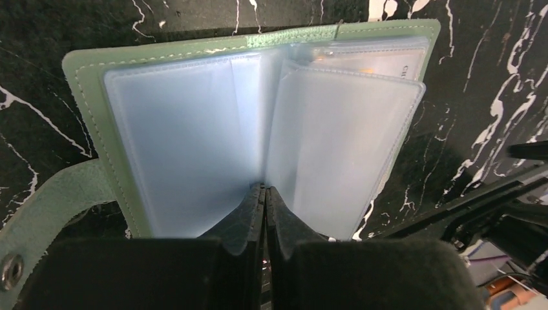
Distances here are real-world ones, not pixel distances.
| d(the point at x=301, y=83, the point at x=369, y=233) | 179 mm. |
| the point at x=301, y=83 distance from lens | 112 mm. |
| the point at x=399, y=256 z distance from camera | 32 mm. |
